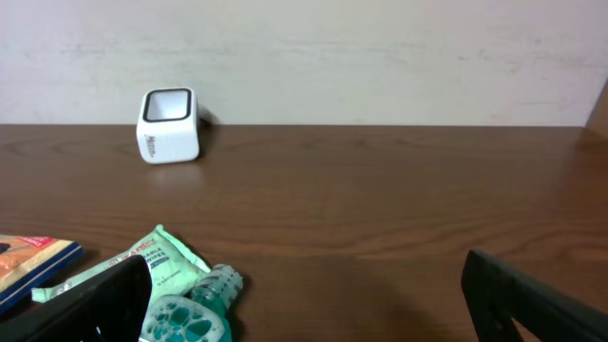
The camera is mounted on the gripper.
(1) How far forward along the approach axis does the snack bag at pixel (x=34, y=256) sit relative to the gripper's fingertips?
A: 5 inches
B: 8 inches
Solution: A: 5 inches
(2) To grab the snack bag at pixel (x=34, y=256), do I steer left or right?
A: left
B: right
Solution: A: left
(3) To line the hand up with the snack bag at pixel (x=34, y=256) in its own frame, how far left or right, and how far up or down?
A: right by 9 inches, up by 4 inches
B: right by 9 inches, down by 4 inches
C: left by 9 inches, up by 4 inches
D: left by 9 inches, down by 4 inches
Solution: D: left by 9 inches, down by 4 inches
